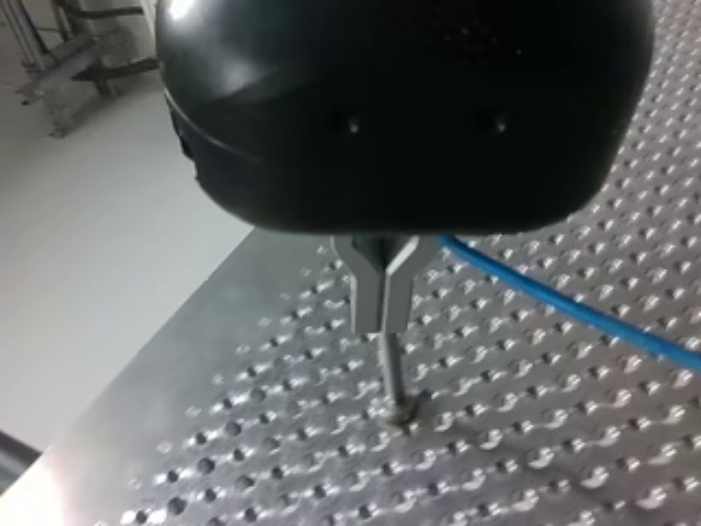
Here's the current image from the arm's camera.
* **the point at (156, 233) depth:** 153.6cm
* **the point at (358, 373) observed depth:** 30.4cm
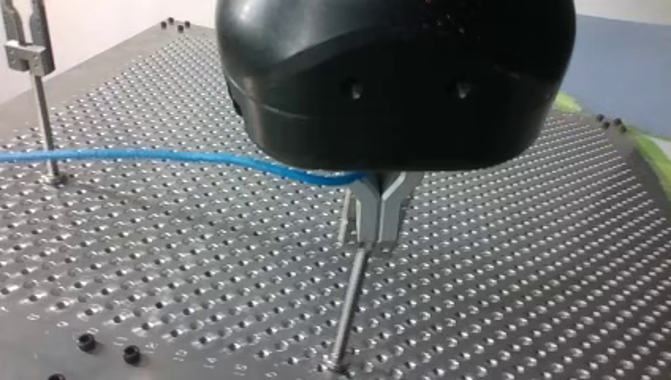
* **the post near (347, 307) depth:** 29.9cm
* **the point at (310, 254) observed depth:** 41.9cm
